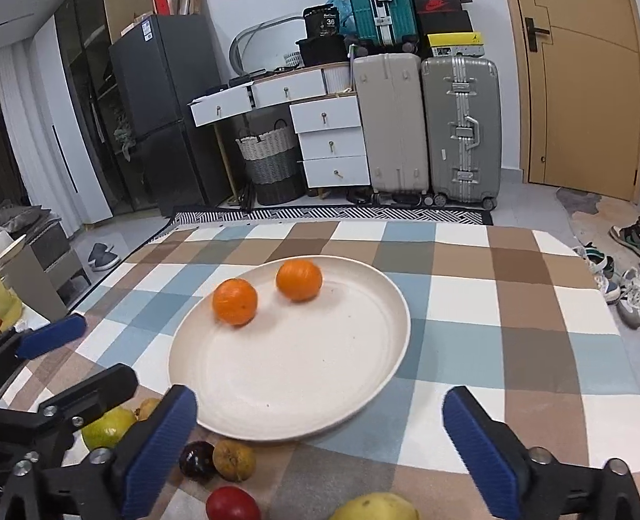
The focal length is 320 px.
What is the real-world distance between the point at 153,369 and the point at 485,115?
4.747 ft

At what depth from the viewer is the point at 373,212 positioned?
1.52 m

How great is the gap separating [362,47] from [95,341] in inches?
59.99

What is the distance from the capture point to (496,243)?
13.01 inches

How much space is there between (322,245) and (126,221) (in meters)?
2.82

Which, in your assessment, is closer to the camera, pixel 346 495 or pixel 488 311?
pixel 346 495

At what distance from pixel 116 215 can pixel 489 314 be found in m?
3.15

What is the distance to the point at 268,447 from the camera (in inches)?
7.00

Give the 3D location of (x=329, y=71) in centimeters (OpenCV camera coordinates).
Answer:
(4.2, -91.9, 134.0)

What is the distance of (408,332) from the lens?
206 millimetres

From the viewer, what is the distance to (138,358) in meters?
0.28

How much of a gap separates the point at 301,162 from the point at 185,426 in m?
1.82

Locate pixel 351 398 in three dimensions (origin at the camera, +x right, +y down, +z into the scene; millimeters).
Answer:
(21, 90, 194)

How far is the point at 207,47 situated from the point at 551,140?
7.440 feet

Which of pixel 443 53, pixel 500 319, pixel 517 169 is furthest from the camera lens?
pixel 517 169

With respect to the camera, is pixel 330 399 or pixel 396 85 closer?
pixel 330 399

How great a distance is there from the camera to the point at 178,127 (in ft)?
5.62

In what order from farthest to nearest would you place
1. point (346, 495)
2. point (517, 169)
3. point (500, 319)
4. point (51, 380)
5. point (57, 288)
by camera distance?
point (517, 169), point (57, 288), point (51, 380), point (500, 319), point (346, 495)

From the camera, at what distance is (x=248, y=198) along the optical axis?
1951 millimetres

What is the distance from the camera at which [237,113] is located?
5.046 feet

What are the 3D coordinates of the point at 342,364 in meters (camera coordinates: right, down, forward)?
(0.017, 0.076, 0.224)

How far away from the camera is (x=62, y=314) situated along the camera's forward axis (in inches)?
41.46
